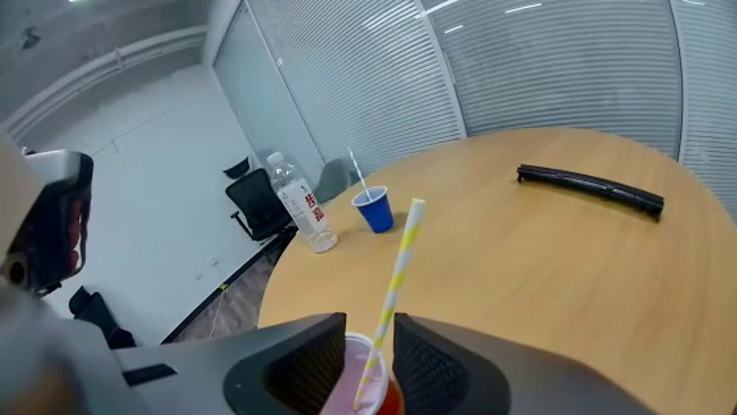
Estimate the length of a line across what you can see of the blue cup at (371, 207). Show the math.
True span ≈ 9.5 cm
Edges: (367, 188), (377, 232)
Span in pixels = √((377 - 367)² + (232 - 188)²) = 45 px
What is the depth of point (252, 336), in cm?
6.1
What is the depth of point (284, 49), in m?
1.121
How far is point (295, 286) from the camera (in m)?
0.366
